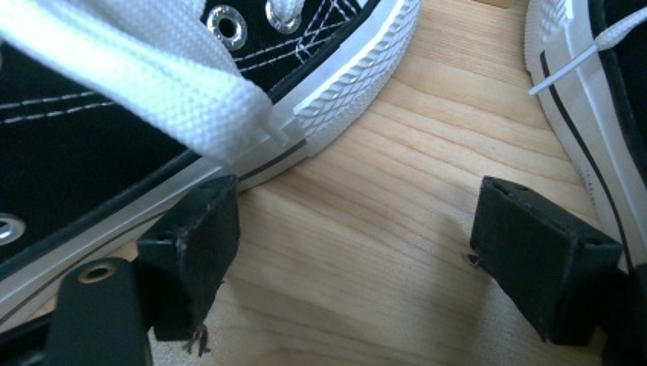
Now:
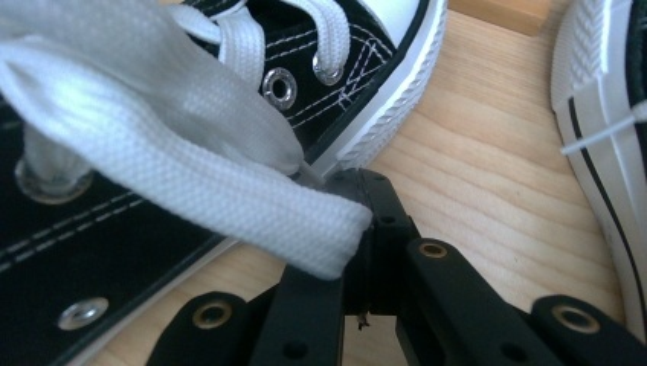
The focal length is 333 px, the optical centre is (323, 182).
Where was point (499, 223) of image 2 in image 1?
[474, 176]
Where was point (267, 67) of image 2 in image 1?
[212, 2]
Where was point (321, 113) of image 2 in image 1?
[274, 61]
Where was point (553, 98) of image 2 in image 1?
[526, 59]
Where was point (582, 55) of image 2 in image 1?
[549, 9]
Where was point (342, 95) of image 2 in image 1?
[299, 46]
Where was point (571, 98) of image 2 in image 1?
[542, 52]
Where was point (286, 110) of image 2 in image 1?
[234, 50]
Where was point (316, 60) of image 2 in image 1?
[269, 4]
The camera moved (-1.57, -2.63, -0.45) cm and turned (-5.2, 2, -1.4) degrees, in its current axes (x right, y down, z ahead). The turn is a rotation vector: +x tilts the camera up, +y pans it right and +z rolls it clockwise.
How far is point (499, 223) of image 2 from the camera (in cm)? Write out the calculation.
In image 1: (474, 176)
Lens distortion: small
Corrected for the turn = (474, 176) rotated by (5.2, -2, 1.4) degrees = (461, 149)
Parallax in y = 149 - 223 = -74 px
Pixels from centre = 149 - 182 = -33 px
Depth = (focal length · move down - pixels from centre · move ahead) / parallax = (333 · (-2.63) - (-33) · (-0.45)) / (-74) = (-875.79 - 14.85) / (-74) = -890.64 / (-74) = 12.0 cm
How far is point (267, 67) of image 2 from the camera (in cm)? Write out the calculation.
In image 1: (212, 2)
Lens distortion: small
Corrected for the turn = (212, 2) rotated by (5.2, -2, 1.4) degrees = (197, -45)
Parallax in y = -45 - 67 = -112 px
Pixels from centre = -45 - 182 = -227 px
Depth = (focal length · move down - pixels from centre · move ahead) / parallax = (333 · (-2.63) - (-227) · (-0.45)) / (-112) = (-875.79 - 102.15) / (-112) = -977.94 / (-112) = 8.7 cm
